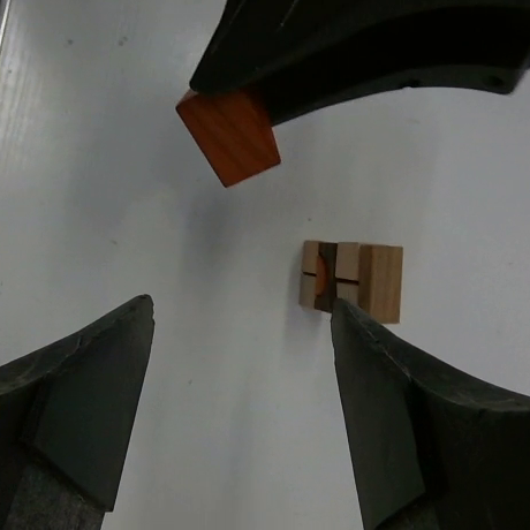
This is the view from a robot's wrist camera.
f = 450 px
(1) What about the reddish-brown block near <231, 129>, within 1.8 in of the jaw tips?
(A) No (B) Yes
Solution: A
